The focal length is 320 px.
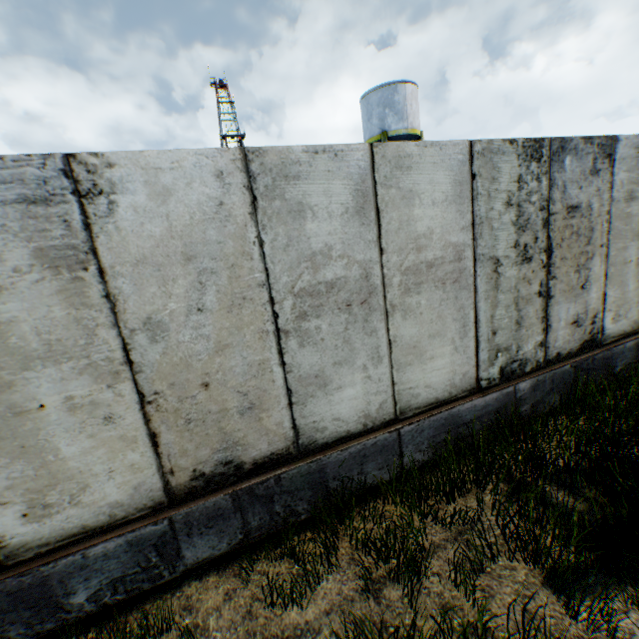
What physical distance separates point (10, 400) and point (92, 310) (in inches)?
33.7

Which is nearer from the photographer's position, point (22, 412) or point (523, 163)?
point (22, 412)

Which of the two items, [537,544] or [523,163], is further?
[523,163]

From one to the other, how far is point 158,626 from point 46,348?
244 centimetres

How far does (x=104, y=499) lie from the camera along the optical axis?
2670 millimetres

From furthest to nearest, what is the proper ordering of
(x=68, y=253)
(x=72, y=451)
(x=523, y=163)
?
(x=523, y=163)
(x=72, y=451)
(x=68, y=253)

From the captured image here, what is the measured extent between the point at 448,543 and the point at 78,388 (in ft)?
11.7

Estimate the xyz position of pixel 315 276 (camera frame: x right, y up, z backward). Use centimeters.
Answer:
(-4, 41, -302)

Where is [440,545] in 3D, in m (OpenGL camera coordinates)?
(1.17, -2.18, -3.07)

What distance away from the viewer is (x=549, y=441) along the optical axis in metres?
3.75

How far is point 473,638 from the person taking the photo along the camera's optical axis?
236cm

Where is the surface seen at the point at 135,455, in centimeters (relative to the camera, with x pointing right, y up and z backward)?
(-156, -115, -270)

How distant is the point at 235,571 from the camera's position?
10.2 ft

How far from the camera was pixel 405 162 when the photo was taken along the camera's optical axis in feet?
10.4

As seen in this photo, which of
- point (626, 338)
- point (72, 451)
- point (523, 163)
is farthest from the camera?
point (626, 338)

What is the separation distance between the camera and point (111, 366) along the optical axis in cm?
253

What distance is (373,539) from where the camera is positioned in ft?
9.93

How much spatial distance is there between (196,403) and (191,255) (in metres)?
1.29

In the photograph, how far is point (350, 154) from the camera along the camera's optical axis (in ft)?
9.68

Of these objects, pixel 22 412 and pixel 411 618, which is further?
pixel 411 618

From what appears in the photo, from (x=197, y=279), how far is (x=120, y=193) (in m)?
0.81

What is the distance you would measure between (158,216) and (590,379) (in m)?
5.78

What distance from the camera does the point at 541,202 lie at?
393cm
